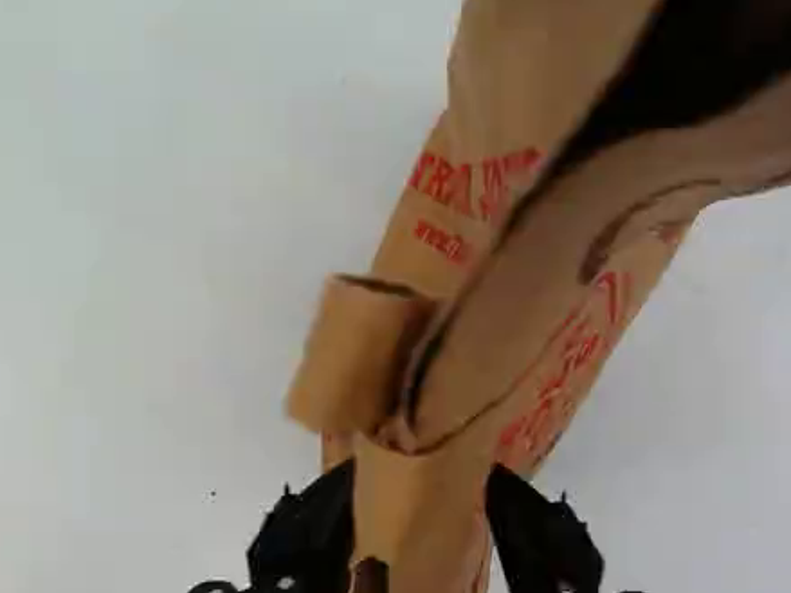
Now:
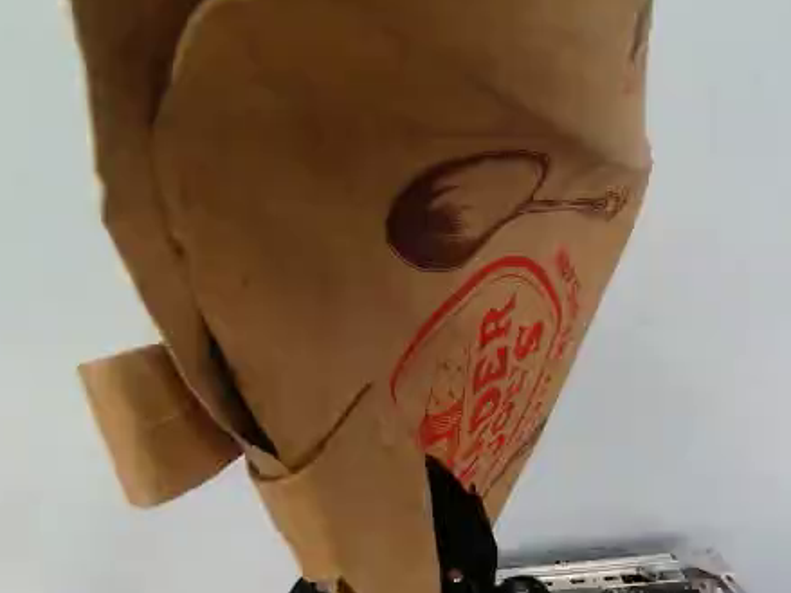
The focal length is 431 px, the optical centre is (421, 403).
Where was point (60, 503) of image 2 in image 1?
out of view
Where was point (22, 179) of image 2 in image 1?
out of view
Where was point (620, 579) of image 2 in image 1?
out of view
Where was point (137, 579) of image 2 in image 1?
out of view
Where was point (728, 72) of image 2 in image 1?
out of view
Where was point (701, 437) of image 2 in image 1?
out of view
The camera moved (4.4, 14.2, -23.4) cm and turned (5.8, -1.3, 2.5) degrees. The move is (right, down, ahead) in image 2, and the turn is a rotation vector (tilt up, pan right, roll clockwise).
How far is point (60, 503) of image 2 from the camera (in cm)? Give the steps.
In image 1: out of view, so can't triangulate
Depth ≈ 80.5 cm
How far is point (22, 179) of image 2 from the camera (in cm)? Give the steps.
In image 1: out of view, so can't triangulate
Depth ≈ 62.1 cm
